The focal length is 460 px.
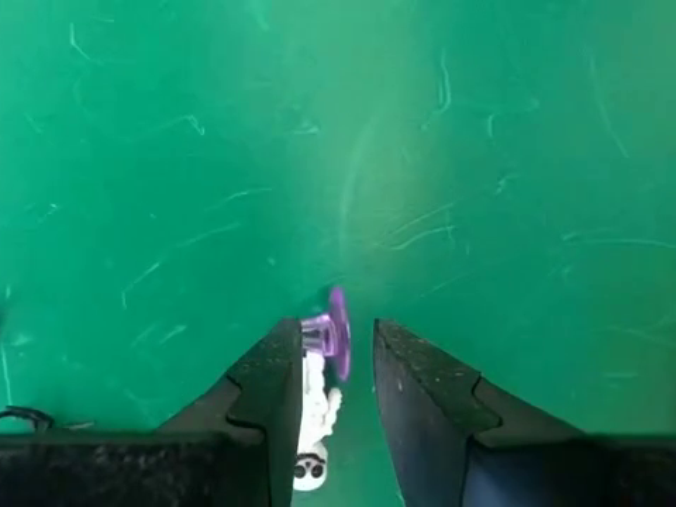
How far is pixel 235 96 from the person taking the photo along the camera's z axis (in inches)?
4.61

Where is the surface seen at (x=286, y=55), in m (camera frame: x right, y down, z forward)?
(-0.014, -0.052, 0.119)

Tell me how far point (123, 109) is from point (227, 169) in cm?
3.0

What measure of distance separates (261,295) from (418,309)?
0.045 m

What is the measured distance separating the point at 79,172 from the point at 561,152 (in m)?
0.133

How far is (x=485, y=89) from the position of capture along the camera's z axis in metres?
0.131

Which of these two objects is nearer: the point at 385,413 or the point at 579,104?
the point at 385,413

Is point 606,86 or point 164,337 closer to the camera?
point 164,337

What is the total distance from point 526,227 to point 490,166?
2.1 centimetres

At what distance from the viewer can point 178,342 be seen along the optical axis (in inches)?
4.62

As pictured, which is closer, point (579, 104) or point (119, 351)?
point (119, 351)

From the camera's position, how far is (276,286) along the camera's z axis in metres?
0.122

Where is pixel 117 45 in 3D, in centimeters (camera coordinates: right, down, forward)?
(-5.5, -5.2, 11.0)

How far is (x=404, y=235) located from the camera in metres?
0.129

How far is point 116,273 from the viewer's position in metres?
0.113

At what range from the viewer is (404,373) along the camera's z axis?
0.273 ft

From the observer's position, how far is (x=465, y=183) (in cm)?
13.2

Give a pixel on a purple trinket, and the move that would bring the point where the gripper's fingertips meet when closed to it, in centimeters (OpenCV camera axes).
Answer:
(334, 335), offset (-0.2, 0.2, 1.5)
